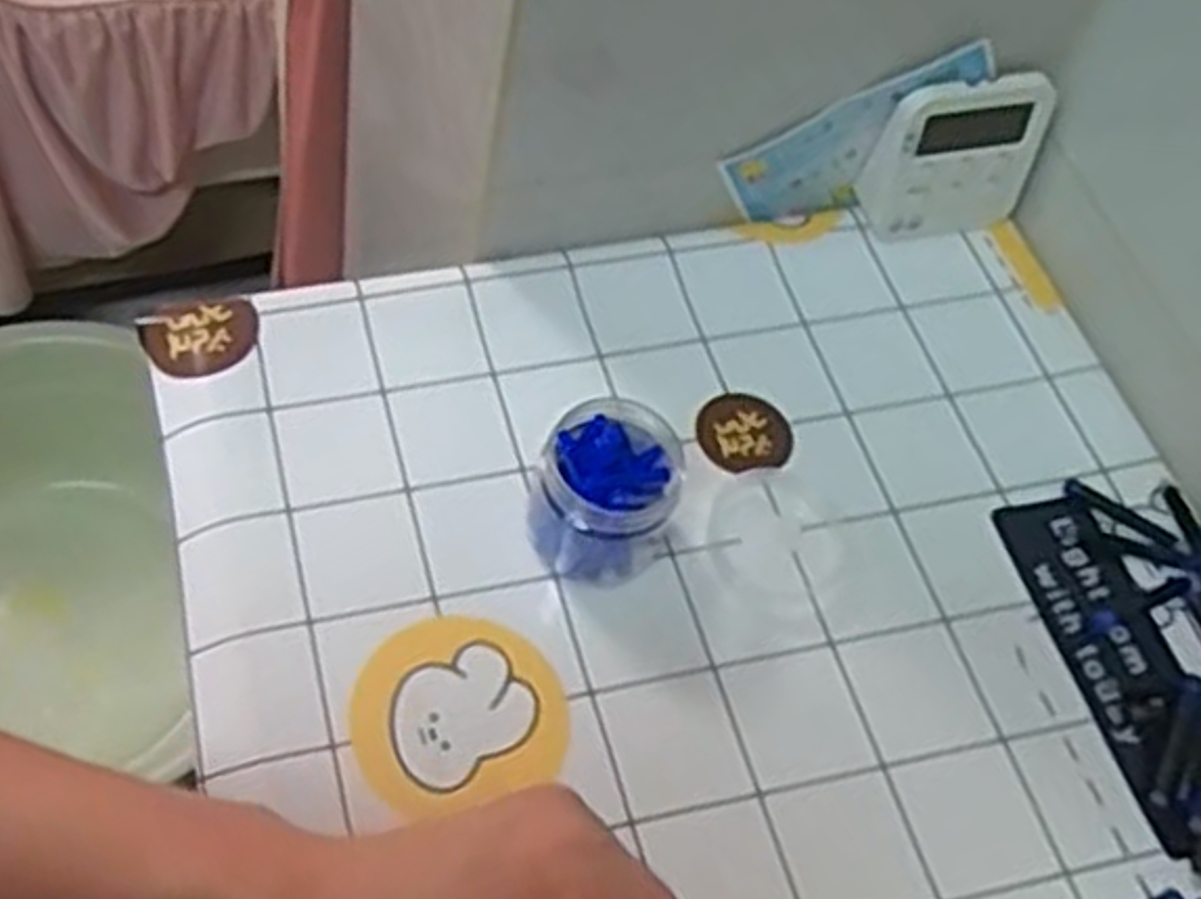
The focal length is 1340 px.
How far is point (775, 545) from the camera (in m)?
0.53
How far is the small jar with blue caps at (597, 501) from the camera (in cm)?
50.8
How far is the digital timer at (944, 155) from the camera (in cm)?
60.7
